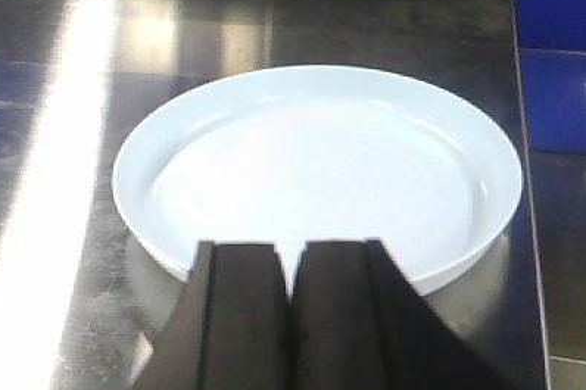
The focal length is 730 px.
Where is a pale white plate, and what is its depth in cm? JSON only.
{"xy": [287, 156], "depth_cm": 37.1}
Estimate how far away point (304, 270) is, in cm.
10.2
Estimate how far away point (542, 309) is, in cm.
28.2
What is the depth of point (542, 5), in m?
1.063
